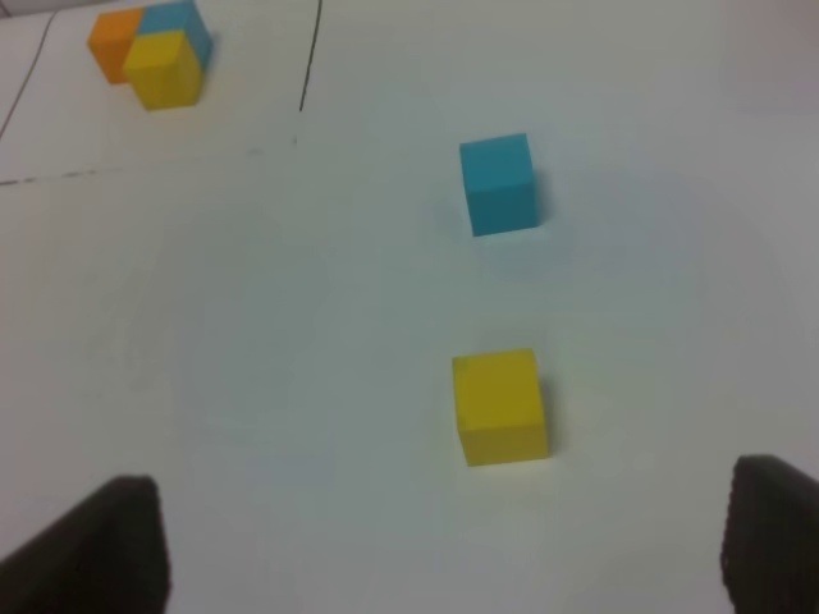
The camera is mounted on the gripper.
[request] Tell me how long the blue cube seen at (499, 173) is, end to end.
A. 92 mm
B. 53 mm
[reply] B
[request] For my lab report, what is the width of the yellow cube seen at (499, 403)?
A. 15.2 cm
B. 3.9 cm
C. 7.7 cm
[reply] B
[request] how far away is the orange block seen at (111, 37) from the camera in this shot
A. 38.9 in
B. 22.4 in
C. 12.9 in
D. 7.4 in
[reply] B
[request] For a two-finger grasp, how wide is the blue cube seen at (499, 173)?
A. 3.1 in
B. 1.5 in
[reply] B
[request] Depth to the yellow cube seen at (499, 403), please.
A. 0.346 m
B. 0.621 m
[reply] A
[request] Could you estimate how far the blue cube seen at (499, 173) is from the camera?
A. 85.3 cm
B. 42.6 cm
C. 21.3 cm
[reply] B
